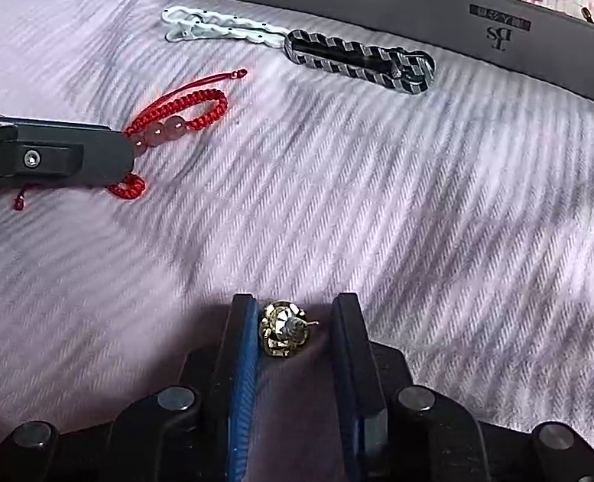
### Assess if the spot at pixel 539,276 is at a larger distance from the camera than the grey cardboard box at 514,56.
No

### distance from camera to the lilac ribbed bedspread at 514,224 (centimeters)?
Somewhere near 11.1 cm.

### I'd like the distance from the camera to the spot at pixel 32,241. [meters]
It's about 0.117 m away.

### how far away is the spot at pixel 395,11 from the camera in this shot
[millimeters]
166 mm from the camera.

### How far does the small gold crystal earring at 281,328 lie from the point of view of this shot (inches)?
Close to 4.3 in.

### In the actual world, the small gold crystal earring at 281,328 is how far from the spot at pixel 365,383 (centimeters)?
Around 3.1 cm, point to point.

